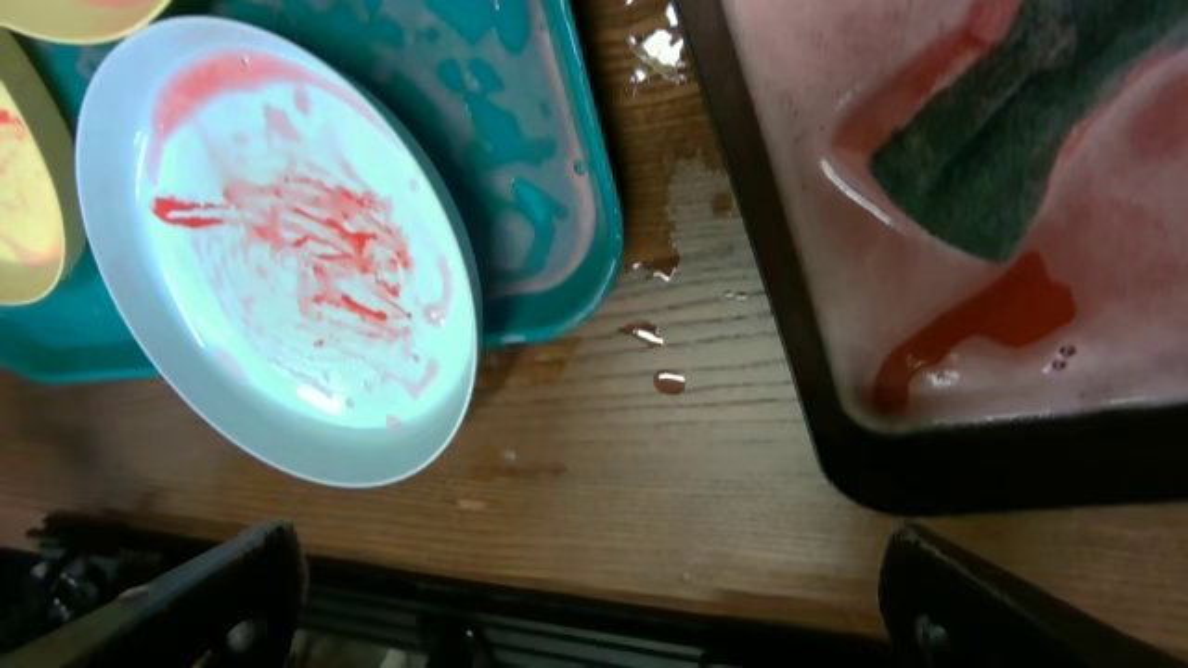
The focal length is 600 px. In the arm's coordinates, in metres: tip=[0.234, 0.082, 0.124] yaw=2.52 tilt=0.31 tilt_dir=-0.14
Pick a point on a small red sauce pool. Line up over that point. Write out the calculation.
Small red sauce pool: pixel (975, 325)
Going straight down, the gripper lands at: (699, 231)
Error right in the image ≈ 0.087 m
Error up in the image ≈ -0.018 m
Image right, in the arm's axes = (cos(yaw), sin(yaw)) = (cos(2.52), sin(2.52)) = (-0.813, 0.582)
Image up, in the arm's axes = (-sin(yaw), cos(yaw)) = (-0.582, -0.813)
Move = error right · image right + error up · image up = 0.087 · (-0.813, 0.582) + (-0.018) · (-0.582, -0.813) = (-0.060, 0.065) m
Target = tip + move = (0.234, 0.082) + (-0.060, 0.065) = (0.174, 0.147) m
Distance to move = √((-0.060)² + 0.065²) = 0.088 m
Lined up before the move (within 0.02 m)? 0.088 ≥ 0.02, so no
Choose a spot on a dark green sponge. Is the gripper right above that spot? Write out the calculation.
Dark green sponge: pixel (1005, 128)
Going straight down, the gripper lands at: (699, 231)
Error right in the image ≈ 0.069 m
Error up in the image ≈ 0.046 m
Image right, in the arm's axes = (cos(yaw), sin(yaw)) = (cos(2.52), sin(2.52)) = (-0.813, 0.582)
Image up, in the arm's axes = (-sin(yaw), cos(yaw)) = (-0.582, -0.813)
Move = error right · image right + error up · image up = 0.069 · (-0.813, 0.582) + 0.046 · (-0.582, -0.813) = (-0.083, 0.003) m
Target = tip + move = (0.234, 0.082) + (-0.083, 0.003) = (0.151, 0.085) m
Distance to move = √((-0.083)² + 0.003²) = 0.083 m
Lined up (within 0.02 m)? 0.083 ≥ 0.02, so no
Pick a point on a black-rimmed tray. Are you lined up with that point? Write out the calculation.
Black-rimmed tray: pixel (1040, 462)
Going straight down, the gripper lands at: (699, 231)
Error right in the image ≈ 0.112 m
Error up in the image ≈ -0.051 m
Image right, in the arm's axes = (cos(yaw), sin(yaw)) = (cos(2.52), sin(2.52)) = (-0.813, 0.582)
Image up, in the arm's axes = (-sin(yaw), cos(yaw)) = (-0.582, -0.813)
Move = error right · image right + error up · image up = 0.112 · (-0.813, 0.582) + (-0.051) · (-0.582, -0.813) = (-0.061, 0.107) m
Target = tip + move = (0.234, 0.082) + (-0.061, 0.107) = (0.173, 0.189) m
Distance to move = √((-0.061)² + 0.107²) = 0.123 m
Lined up (within 0.02 m)? 0.123 ≥ 0.02, so no
